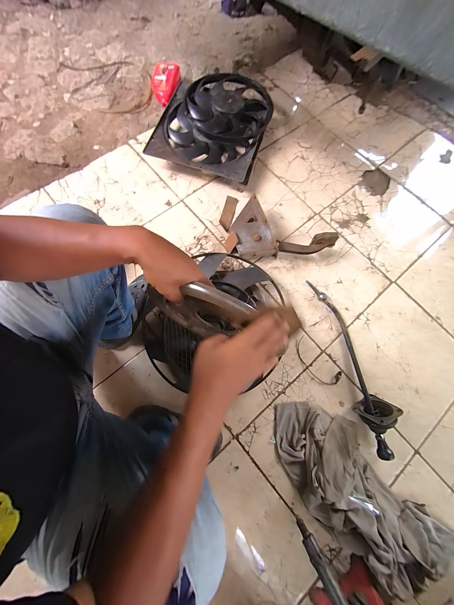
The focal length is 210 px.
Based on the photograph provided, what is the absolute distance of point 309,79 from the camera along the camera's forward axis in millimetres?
1040

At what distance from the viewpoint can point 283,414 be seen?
26.25 inches

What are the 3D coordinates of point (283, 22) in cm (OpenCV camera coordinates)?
(27.9, -137.5, 103.4)

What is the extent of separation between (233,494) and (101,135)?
1.42 metres

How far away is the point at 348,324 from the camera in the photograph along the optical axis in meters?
0.74

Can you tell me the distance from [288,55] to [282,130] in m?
0.44

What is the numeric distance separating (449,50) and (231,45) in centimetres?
120.6

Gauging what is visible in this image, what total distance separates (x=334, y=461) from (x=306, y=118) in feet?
4.56

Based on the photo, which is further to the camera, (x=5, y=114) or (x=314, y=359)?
(x=5, y=114)

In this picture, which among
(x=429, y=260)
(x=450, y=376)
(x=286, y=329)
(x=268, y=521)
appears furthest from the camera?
(x=429, y=260)

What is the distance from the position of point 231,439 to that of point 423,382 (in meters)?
0.66

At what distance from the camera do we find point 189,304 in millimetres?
412

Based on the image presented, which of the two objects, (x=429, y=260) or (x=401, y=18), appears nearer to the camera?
(x=401, y=18)

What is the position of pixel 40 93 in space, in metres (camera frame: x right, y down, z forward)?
(-0.800, -0.902, 0.924)

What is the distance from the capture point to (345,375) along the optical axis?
69.3 cm

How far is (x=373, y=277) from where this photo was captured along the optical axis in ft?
2.58

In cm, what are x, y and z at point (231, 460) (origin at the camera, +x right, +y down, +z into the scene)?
(1.5, 47.8, 63.5)

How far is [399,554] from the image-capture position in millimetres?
528

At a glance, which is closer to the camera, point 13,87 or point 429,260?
point 429,260

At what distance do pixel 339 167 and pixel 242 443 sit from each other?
1.16 m

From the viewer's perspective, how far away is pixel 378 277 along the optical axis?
0.78 metres

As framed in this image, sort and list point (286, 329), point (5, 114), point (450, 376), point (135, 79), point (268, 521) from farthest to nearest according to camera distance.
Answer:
point (135, 79) → point (5, 114) → point (450, 376) → point (268, 521) → point (286, 329)

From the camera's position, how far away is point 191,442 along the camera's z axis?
0.23m
